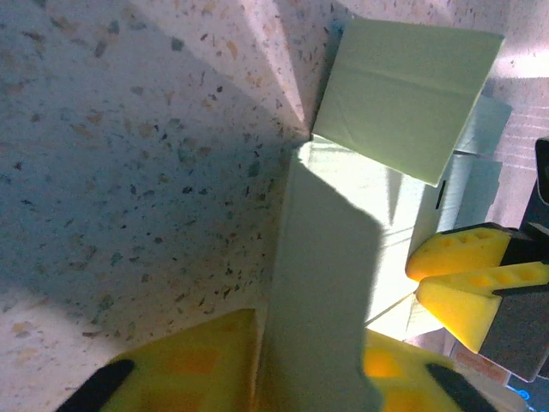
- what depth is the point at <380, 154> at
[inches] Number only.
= 4.0
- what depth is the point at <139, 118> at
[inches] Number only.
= 2.8
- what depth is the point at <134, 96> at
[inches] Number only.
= 2.7
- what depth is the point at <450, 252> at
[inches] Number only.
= 8.2
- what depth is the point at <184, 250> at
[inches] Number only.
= 3.5
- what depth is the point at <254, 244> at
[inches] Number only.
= 4.2
